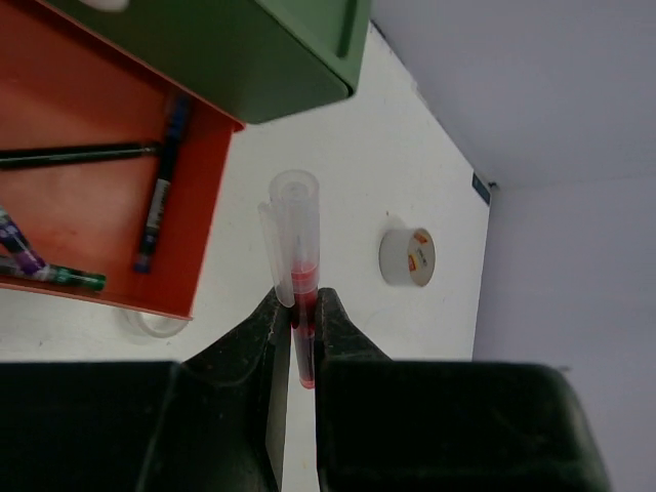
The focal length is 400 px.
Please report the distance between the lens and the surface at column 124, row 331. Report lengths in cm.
30.9 cm.
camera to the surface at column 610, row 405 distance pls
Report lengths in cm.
69.9 cm.
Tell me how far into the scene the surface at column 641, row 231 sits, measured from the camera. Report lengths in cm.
75.0 cm.
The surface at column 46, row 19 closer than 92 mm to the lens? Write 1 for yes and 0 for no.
0
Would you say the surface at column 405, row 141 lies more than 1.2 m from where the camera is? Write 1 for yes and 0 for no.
0
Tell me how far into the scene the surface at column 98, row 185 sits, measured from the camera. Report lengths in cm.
22.2 cm.
